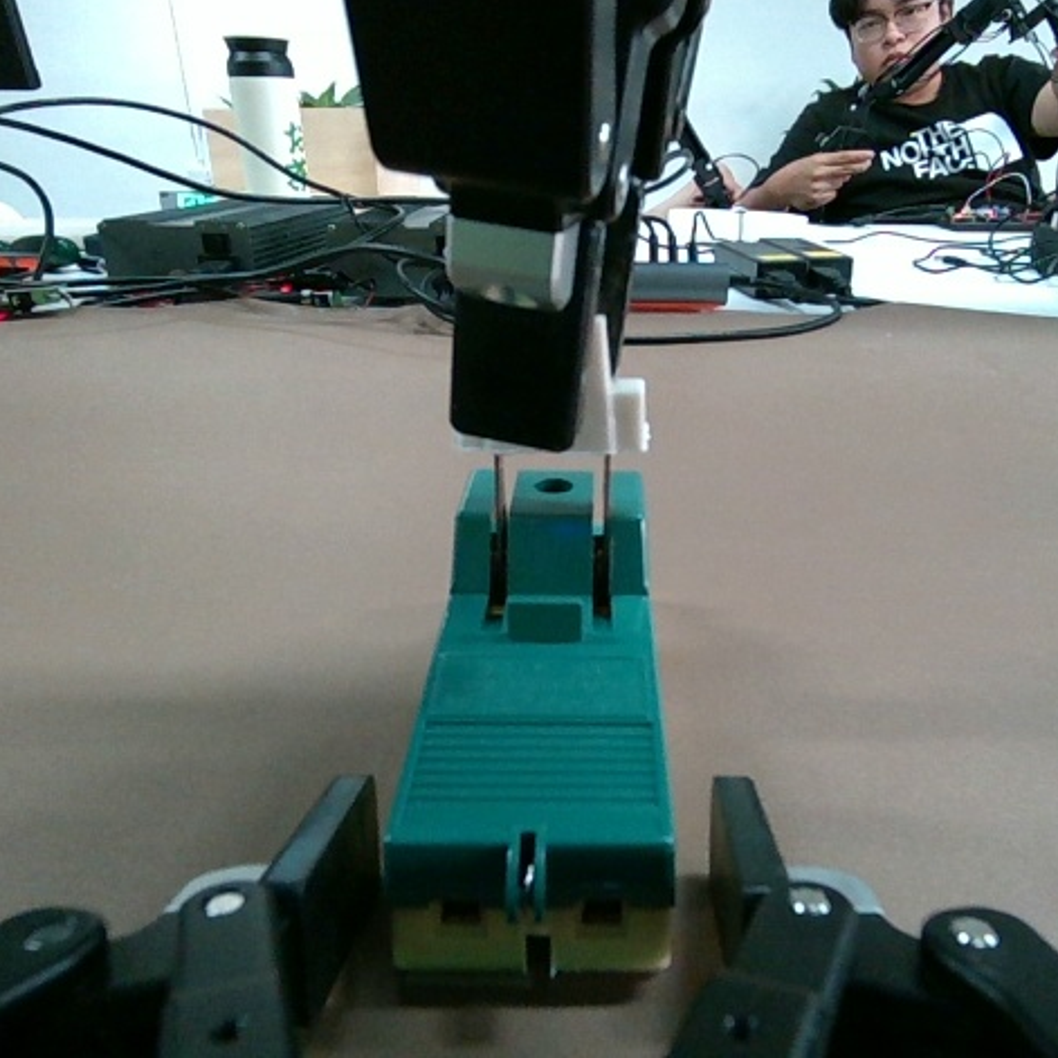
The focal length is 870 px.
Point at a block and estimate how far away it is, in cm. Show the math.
Position in the image: (533, 780)
Edge pixels: (414, 726), (663, 726)
Apparent size = 663 − 414 = 249 px
Actual size ≈ 4.2 cm
Distance = focal length × actual size ÷ apparent size = 870 × 4.2 ÷ 249 = 14.7 cm
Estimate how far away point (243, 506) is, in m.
0.31
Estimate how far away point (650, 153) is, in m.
0.17
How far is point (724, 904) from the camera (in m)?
0.14
